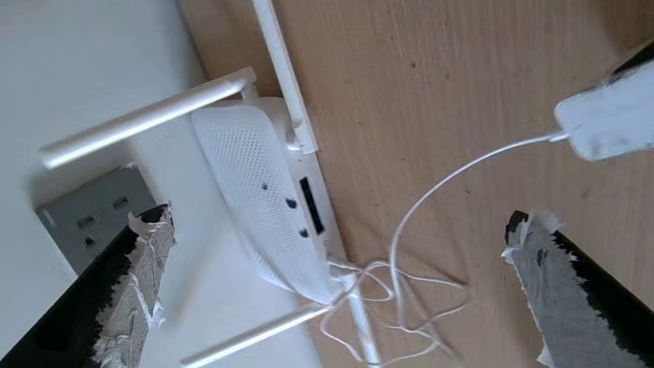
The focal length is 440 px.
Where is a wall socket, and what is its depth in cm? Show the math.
Pixel: (85, 217)
Endpoints: (56, 242), (144, 183)
Span in pixels = sqrt((144 - 56)^2 + (242 - 183)^2) = 106 px
True span ≈ 8.6 cm
Depth = focal length * true span / span in pixels = 440 * 8.6 / 106 = 35.7 cm
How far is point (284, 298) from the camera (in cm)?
53.6
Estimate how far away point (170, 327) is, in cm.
44.6
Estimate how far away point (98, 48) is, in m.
0.35
